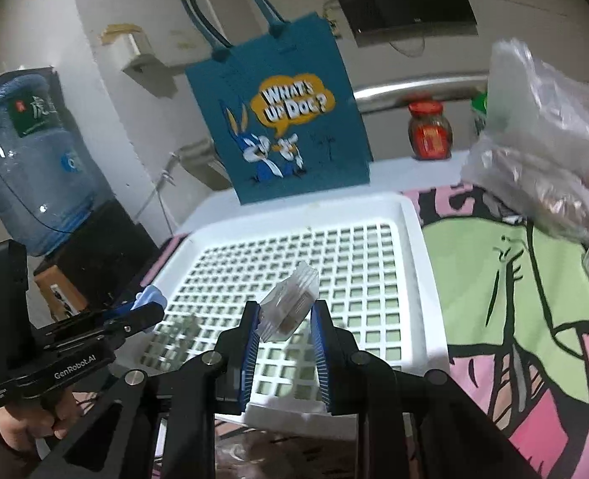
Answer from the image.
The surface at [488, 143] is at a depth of 25.1 centimetres.
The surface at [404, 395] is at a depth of 6.3 centimetres.
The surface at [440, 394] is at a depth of 5.6 centimetres.
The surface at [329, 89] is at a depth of 34.6 centimetres.
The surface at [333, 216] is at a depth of 31.1 centimetres.
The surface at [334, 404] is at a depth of 6.3 centimetres.
